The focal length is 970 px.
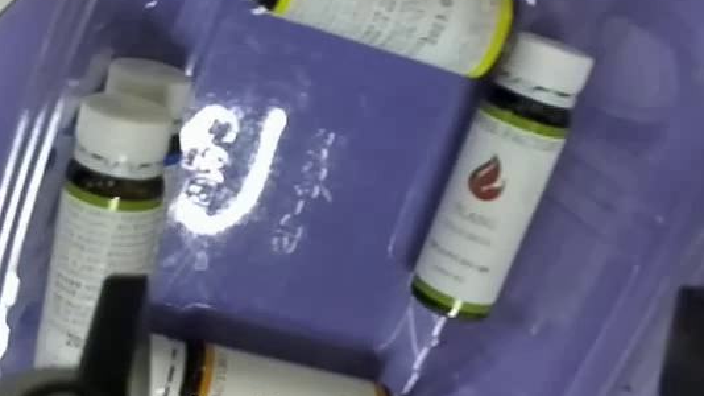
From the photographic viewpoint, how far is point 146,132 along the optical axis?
22.1 cm

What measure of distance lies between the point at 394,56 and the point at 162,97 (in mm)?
66

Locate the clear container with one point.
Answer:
(352, 135)

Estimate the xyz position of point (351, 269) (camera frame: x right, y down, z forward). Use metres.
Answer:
(-0.001, 0.021, 0.287)

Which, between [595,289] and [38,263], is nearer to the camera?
[38,263]

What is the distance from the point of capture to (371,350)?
0.298m

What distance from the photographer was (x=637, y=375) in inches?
12.61

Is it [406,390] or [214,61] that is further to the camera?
[406,390]

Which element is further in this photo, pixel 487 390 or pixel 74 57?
pixel 487 390

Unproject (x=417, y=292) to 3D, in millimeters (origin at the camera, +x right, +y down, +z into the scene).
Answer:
(18, 27, 284)

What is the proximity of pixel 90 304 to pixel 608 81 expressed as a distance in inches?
6.12

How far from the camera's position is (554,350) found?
31.1 centimetres

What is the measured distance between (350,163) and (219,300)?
0.183 feet

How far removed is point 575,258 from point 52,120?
0.159 m

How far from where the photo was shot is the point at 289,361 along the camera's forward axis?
29.3 centimetres

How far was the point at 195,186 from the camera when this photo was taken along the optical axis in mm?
268

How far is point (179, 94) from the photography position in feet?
0.792

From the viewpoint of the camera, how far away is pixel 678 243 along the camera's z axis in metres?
0.306
